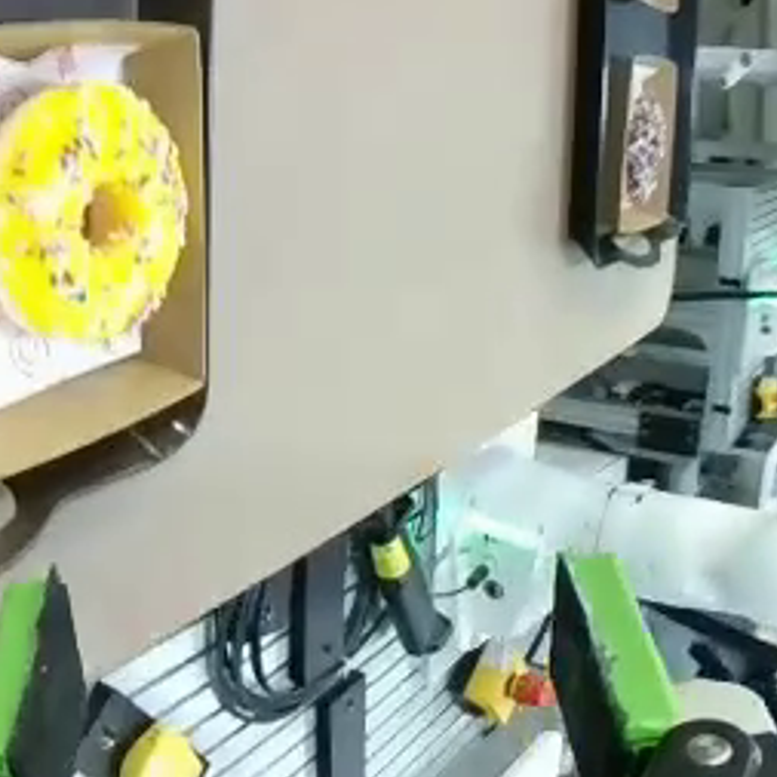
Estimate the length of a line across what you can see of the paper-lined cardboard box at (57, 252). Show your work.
Actual span ≈ 15.1 cm
Edge pixels: (46, 22), (67, 452)
Span in pixels = √((67 - 46)² + (452 - 22)²) = 431 px
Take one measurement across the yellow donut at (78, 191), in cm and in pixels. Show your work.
Actual span ≈ 8.8 cm
Edge pixels: (78, 84), (78, 339)
Span in pixels = 339 - 84 = 255 px
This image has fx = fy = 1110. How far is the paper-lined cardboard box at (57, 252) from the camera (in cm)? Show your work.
Distance from the camera = focal length × actual span / span in pixels = 1110 × 15.1 / 431 = 38.9 cm
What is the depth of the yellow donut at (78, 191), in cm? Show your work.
Distance from the camera = focal length × actual span / span in pixels = 1110 × 8.8 / 255 = 38.3 cm
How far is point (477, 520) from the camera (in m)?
1.088
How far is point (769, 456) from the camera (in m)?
2.622
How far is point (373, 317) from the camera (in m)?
0.630
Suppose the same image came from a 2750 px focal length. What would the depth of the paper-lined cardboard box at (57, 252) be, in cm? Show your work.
Distance from the camera = focal length × actual span / span in pixels = 2750 × 15.1 / 431 = 96.3 cm
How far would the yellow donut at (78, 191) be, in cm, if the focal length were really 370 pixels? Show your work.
Distance from the camera = focal length × actual span / span in pixels = 370 × 8.8 / 255 = 12.8 cm
